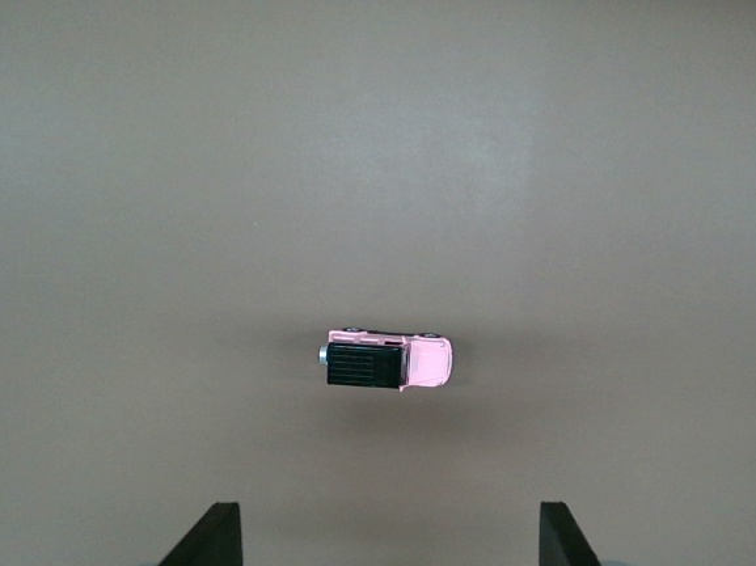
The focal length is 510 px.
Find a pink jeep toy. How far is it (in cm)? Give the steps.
Pixel: (359, 357)
Endpoints: (319, 354), (451, 364)
Apparent size = √((451 - 319)² + (364 - 354)²) = 132 px
True size ≈ 12.9 cm
Distance from the camera = focal length · true size / apparent size = 510 · 12.9 / 132 = 49.8 cm
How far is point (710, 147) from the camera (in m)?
0.503
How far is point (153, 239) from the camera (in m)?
0.521
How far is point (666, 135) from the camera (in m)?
0.501
